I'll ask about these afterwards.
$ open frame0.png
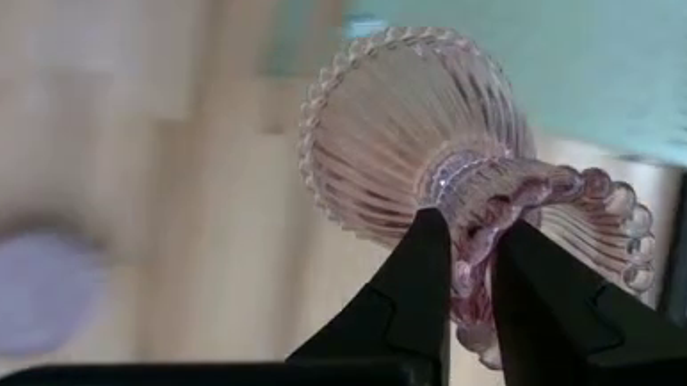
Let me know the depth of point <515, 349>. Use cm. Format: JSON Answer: {"estimate_cm": 8.4}
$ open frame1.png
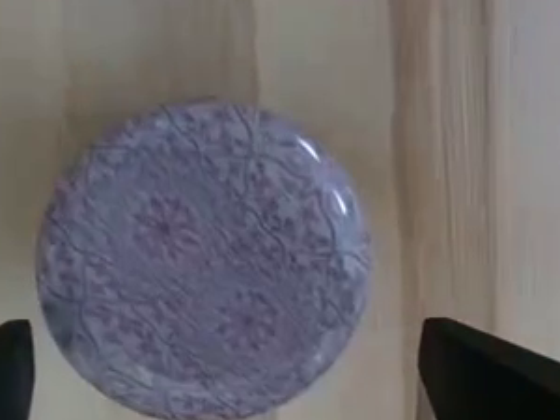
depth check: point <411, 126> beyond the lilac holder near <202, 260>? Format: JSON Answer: {"estimate": true}
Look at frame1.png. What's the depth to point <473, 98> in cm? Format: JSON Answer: {"estimate_cm": 15.3}
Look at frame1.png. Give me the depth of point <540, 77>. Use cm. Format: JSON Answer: {"estimate_cm": 15.5}
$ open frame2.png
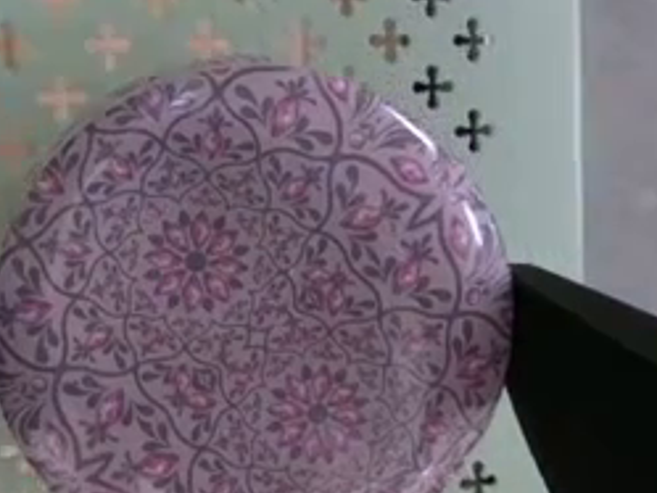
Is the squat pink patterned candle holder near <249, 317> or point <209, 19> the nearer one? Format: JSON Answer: {"estimate": "squat pink patterned candle holder near <249, 317>"}
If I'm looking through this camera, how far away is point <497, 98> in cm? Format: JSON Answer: {"estimate_cm": 16.0}
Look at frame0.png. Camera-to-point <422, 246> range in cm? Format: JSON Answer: {"estimate_cm": 8.8}
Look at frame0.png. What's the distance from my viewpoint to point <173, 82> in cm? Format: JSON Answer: {"estimate_cm": 34.0}
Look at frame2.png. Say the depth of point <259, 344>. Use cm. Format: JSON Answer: {"estimate_cm": 10.0}
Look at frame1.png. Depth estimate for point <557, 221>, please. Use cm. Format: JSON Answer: {"estimate_cm": 16.2}
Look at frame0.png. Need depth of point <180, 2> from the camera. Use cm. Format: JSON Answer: {"estimate_cm": 33.2}
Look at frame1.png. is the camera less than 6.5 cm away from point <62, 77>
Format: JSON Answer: {"estimate": false}
